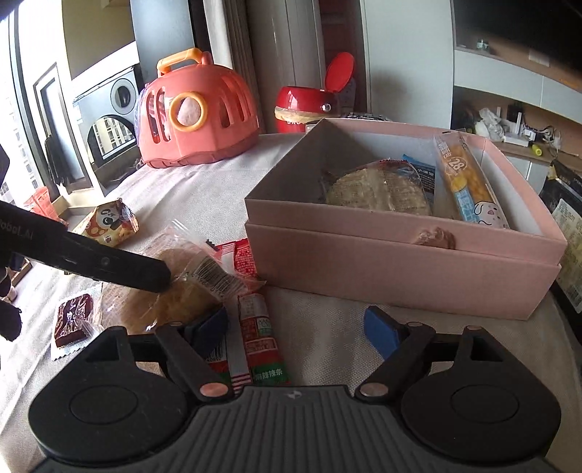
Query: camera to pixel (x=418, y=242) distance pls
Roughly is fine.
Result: 0.13 m from the camera.
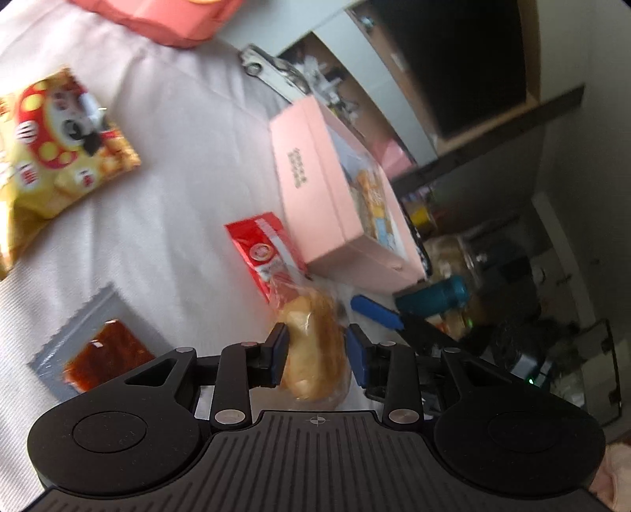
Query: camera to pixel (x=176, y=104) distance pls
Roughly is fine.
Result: 0.20 m from the camera.
